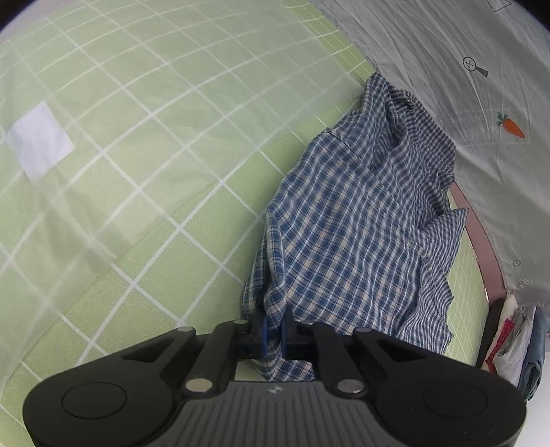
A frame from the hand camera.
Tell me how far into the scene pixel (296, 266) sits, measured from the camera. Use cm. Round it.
18 centimeters.
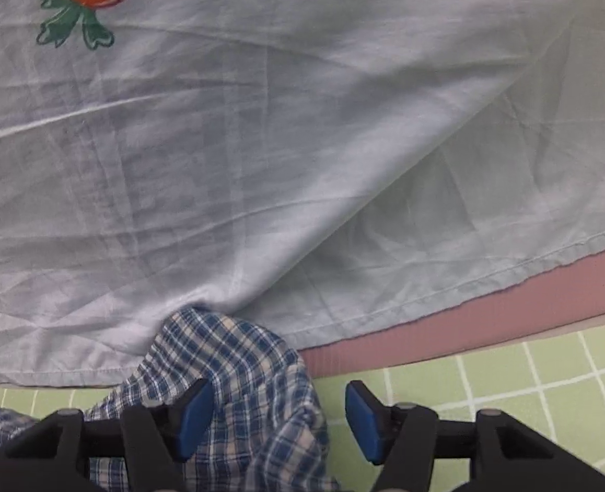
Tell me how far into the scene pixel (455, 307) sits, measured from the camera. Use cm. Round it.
18 centimeters.
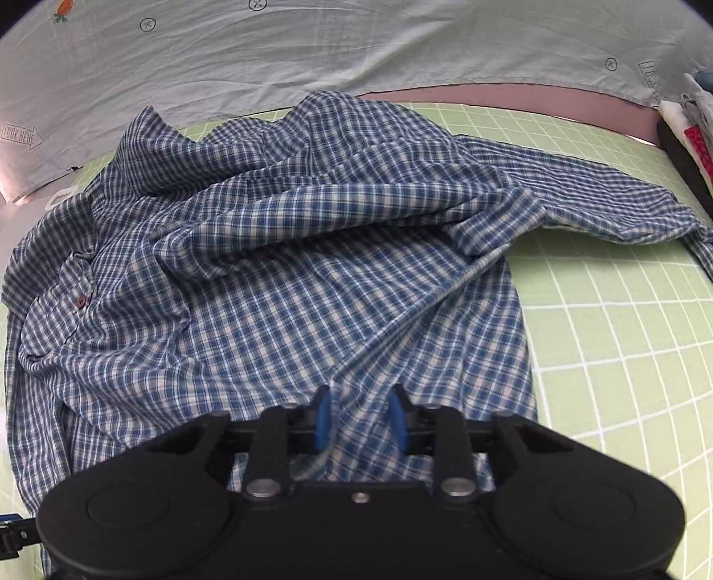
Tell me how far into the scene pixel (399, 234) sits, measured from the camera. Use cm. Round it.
23 centimeters.
